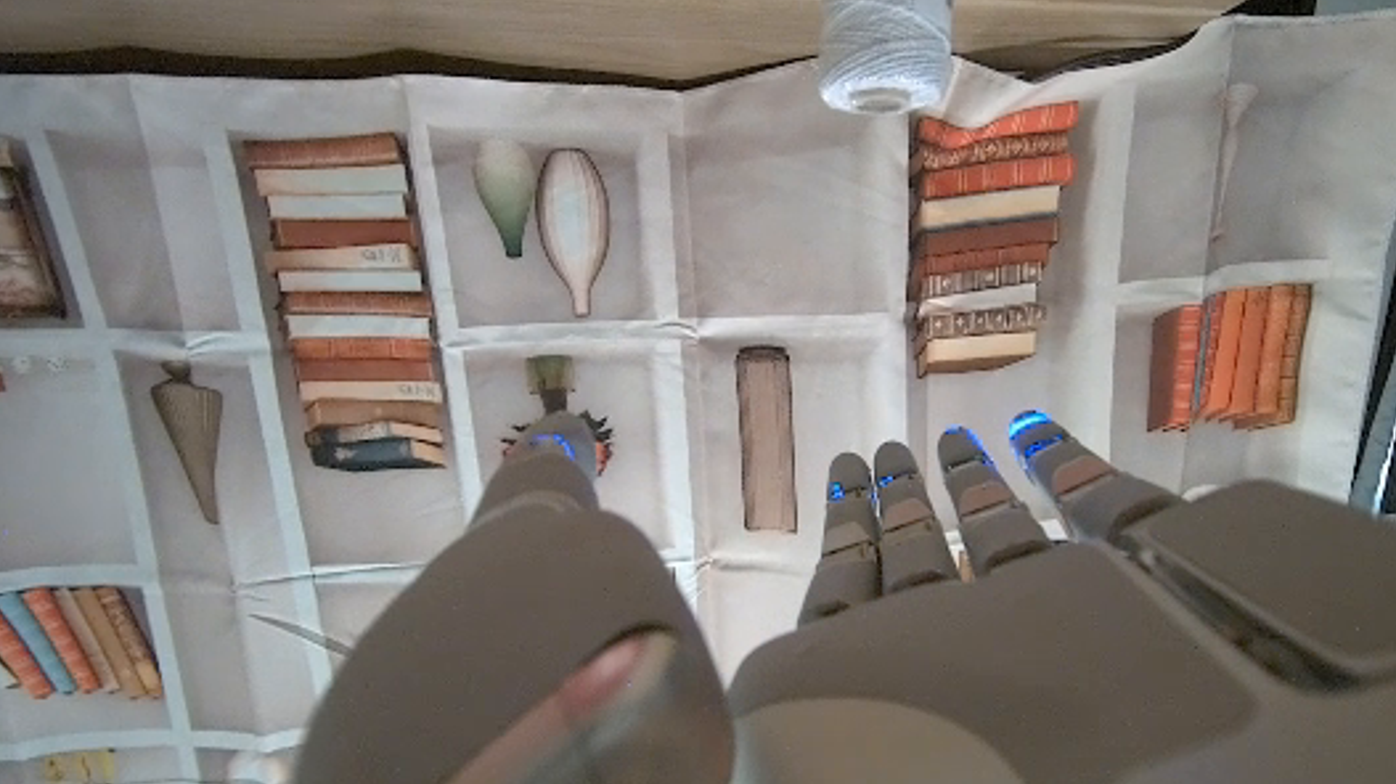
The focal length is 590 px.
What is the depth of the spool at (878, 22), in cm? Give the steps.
Physical size ≈ 4.7 cm
Edges: (822, 22), (952, 22)
Size in the image = 952 − 822 = 130 px
Depth = focal length × physical size / size in the image = 590 × 4.7 / 130 = 21.3 cm
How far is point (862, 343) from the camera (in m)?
0.499
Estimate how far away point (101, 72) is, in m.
0.454
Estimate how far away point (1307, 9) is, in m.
0.493
